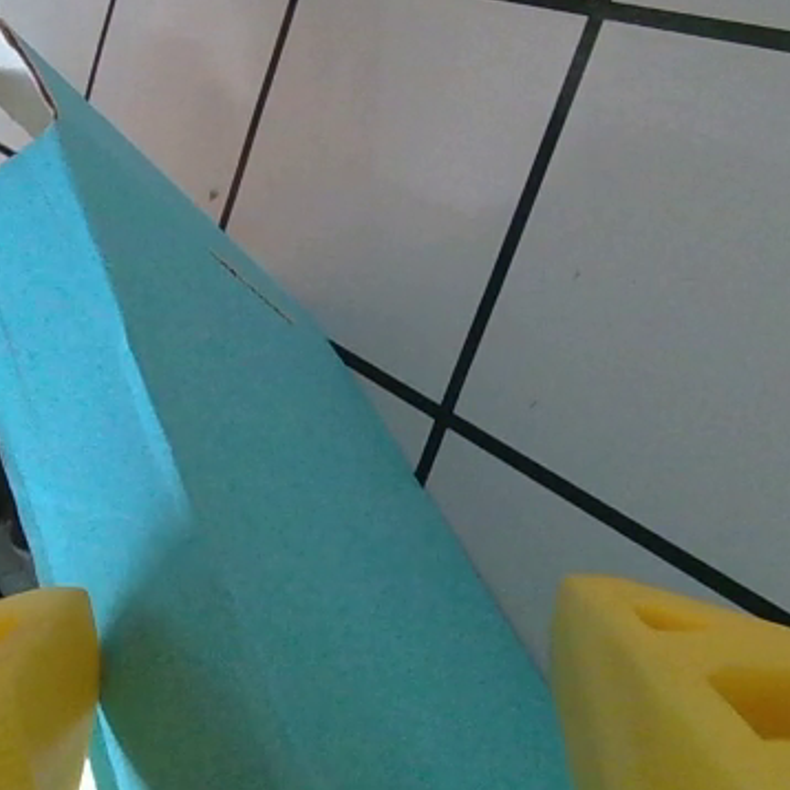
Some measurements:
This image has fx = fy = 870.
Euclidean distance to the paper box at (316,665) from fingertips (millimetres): 8
